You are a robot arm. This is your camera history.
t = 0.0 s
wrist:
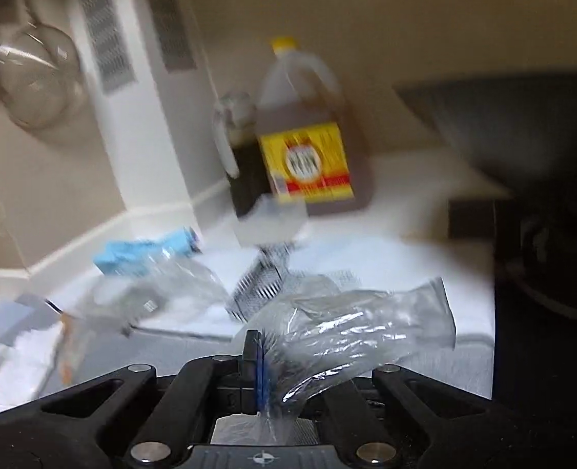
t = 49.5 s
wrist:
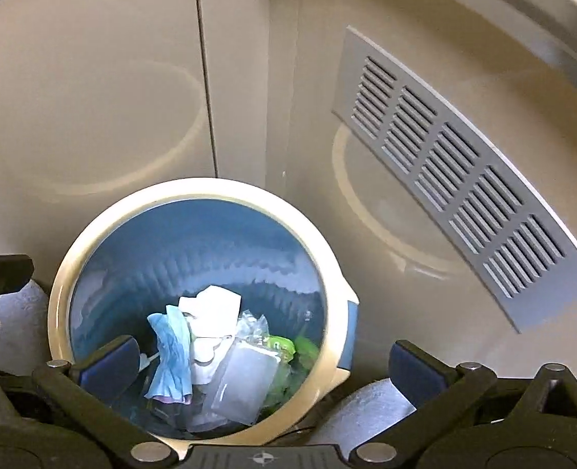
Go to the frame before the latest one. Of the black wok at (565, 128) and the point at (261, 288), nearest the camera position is the black wok at (565, 128).
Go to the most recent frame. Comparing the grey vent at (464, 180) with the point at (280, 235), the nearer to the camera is the grey vent at (464, 180).
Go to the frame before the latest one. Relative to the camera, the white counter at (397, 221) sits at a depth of 18.3 in.
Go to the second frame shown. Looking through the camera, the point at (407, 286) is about 12.9 in away.
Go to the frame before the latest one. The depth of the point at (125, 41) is 19.7 in.
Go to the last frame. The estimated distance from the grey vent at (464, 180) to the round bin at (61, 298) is 14.1 in.
